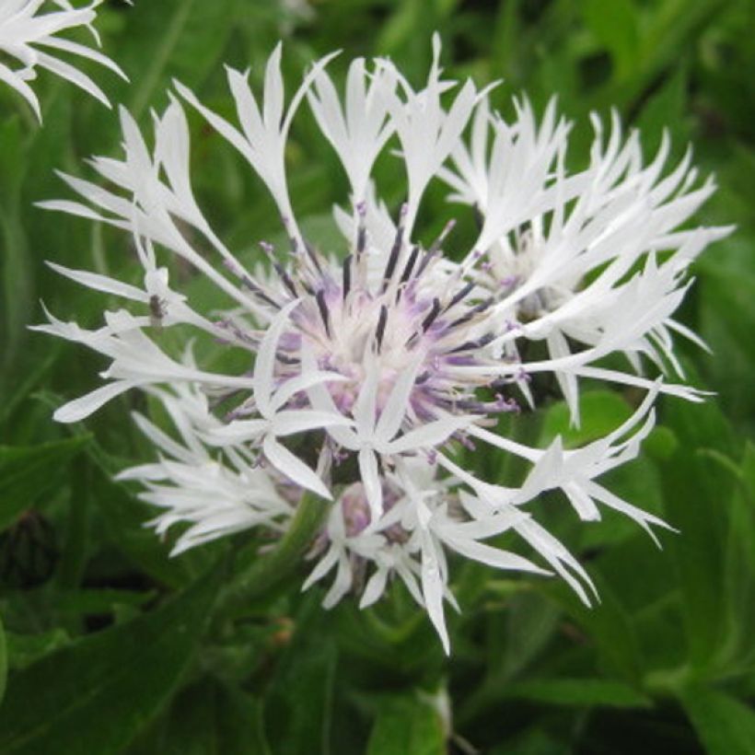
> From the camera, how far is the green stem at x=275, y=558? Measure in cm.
I'd say 21.3 centimetres.
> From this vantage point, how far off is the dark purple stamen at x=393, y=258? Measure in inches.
8.3 inches or so.
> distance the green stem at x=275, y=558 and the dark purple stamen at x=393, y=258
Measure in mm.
Straight line: 30 millimetres.
